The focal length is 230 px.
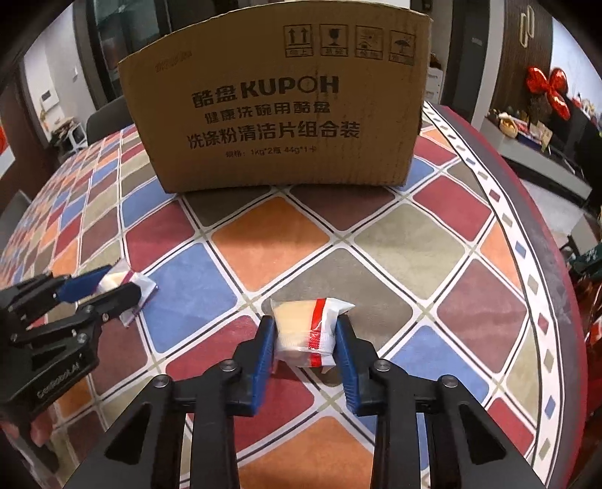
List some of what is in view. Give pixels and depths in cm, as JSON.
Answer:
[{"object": "box", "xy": [282, 113], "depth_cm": 13.4}, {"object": "red snack", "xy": [307, 335], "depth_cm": 10.6}]

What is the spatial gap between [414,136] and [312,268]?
0.397 ft

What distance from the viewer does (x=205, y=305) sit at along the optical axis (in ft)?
0.449

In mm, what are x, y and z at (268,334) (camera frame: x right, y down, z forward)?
(-16, 34, 101)

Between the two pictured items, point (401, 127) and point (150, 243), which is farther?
point (150, 243)

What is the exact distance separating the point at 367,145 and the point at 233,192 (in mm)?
121

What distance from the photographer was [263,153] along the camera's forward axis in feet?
0.534

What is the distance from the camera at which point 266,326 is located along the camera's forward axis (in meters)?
0.107

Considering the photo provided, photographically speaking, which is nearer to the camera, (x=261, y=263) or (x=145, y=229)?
(x=261, y=263)

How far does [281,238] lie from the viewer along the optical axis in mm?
163

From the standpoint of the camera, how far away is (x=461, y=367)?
10.2 cm

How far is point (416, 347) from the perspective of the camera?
113 millimetres

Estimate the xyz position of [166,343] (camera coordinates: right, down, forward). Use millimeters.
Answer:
(-88, 54, 122)

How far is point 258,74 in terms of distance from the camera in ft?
0.361

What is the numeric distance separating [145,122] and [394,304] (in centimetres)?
22.9

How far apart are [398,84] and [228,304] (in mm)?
178

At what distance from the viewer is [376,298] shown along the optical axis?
13.3 cm

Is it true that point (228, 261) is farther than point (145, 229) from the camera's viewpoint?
No
